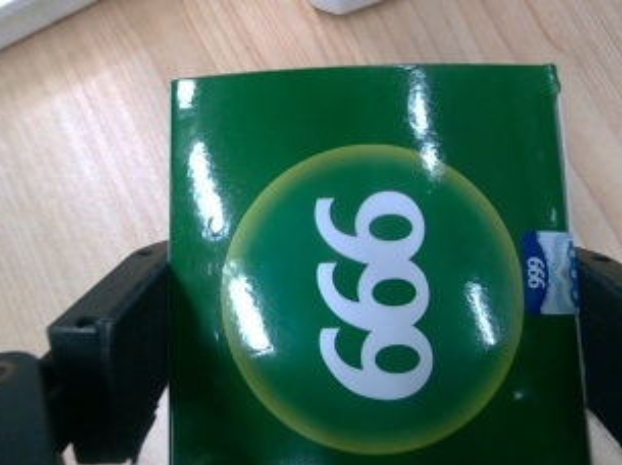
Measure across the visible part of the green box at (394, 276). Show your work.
Physical size ≈ 7.4 cm
Edge pixels: (173, 278), (573, 275)
Size in pixels = √((573 − 173)² + (278 − 275)²) = 400 px
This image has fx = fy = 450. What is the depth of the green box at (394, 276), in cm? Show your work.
Depth = focal length × physical size ÷ size in pixels = 450 × 7.4 ÷ 400 = 8.3 cm
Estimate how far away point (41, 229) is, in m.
0.158
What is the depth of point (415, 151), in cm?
8.3
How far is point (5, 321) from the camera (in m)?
0.154
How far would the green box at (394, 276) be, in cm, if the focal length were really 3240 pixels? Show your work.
Depth = focal length × physical size ÷ size in pixels = 3240 × 7.4 ÷ 400 = 59.9 cm
